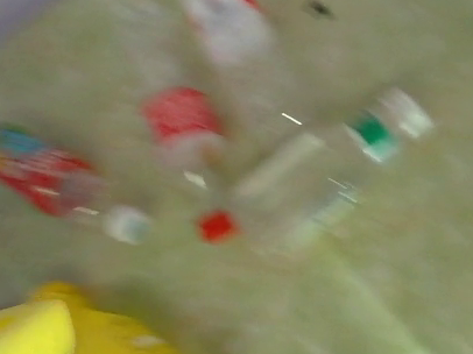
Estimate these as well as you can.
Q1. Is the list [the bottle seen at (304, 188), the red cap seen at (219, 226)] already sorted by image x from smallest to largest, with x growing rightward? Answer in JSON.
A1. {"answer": "no"}

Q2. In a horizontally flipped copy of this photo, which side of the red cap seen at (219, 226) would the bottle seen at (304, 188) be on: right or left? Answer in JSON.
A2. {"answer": "left"}

